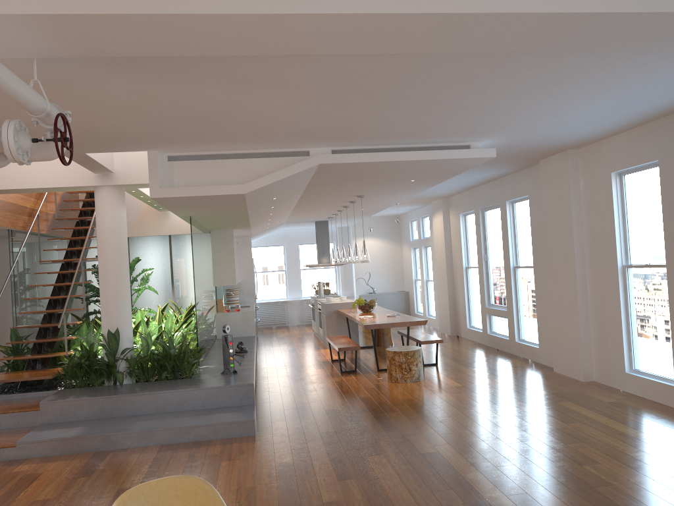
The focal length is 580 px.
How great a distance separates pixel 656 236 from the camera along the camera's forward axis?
575 centimetres

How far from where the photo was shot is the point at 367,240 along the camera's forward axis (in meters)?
15.3

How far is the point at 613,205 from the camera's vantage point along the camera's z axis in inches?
245

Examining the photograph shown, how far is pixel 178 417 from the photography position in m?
5.68

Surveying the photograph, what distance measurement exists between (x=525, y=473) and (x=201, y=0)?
3.61 meters

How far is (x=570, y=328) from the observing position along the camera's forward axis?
7001 millimetres

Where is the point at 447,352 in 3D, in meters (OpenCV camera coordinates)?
(1.80, 1.62, 9.52)

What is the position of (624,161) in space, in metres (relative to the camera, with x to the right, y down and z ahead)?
(2.95, -0.94, 6.00)

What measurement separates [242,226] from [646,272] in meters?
6.18

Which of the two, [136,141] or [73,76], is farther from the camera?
[136,141]

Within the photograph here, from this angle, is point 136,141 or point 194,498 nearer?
point 194,498

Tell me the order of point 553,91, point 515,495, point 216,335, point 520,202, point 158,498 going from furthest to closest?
point 216,335, point 520,202, point 553,91, point 515,495, point 158,498

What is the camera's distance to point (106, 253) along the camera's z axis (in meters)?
6.48

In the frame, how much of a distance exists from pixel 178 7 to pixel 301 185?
14.6 ft

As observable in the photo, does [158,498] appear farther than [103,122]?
No

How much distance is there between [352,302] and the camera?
10.8m

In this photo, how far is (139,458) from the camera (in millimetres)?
4952

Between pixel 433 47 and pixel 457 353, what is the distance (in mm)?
7004

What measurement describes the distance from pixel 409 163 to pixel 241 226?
4.37 meters

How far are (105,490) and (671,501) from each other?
3.77 m

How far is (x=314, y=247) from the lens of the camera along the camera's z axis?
620 inches

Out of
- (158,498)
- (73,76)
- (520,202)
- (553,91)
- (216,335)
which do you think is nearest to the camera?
(158,498)

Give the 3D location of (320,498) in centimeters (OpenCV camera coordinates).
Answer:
(-11, 163, 387)
